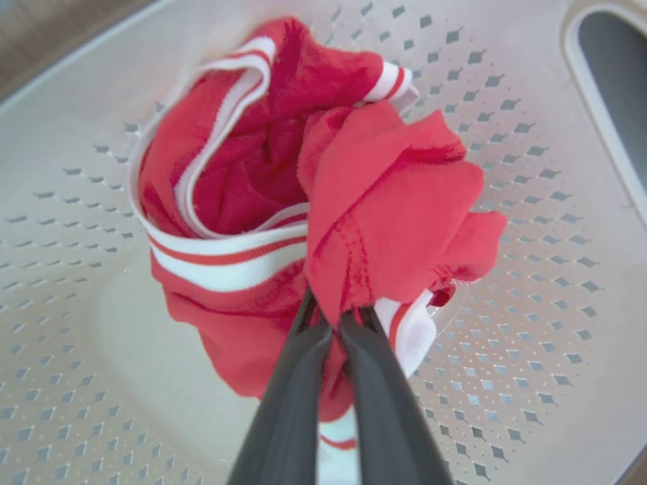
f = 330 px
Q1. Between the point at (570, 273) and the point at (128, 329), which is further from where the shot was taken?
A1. point at (128, 329)

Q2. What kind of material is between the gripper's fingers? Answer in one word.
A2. Fabric

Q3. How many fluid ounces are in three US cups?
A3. Three US cups contain 24 US fluid ounces.

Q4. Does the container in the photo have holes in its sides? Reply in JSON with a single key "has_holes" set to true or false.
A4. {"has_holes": true}

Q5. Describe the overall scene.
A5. A dark two-fingered gripper reaches down into a pale basket with many small holes. A crumpled red piece of cloth with white and red striped trim is bunched up at its fingertips. A small patch of a brownish surface shows outside the basket at the corners.

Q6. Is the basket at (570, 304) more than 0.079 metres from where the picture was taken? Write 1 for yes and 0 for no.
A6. 1

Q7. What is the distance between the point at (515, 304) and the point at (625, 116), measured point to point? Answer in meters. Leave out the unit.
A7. 0.249

